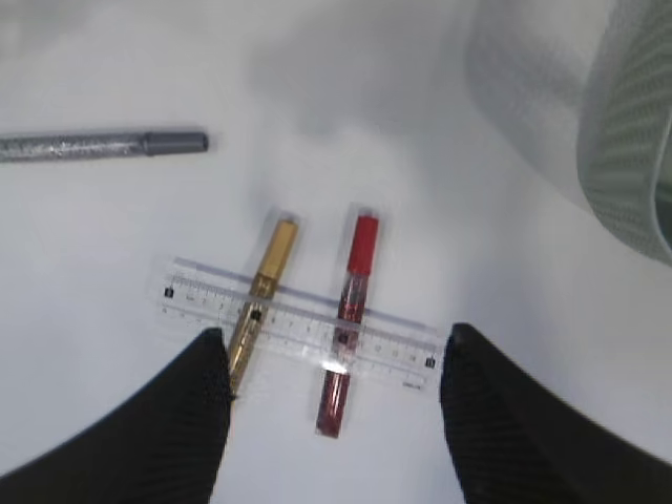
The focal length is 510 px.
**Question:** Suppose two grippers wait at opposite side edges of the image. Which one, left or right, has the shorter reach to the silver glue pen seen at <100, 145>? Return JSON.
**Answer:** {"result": "left"}

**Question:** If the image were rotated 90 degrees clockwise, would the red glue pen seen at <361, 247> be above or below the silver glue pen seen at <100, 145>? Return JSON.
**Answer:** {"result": "below"}

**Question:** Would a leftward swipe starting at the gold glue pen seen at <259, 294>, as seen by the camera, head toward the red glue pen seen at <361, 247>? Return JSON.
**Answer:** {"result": "no"}

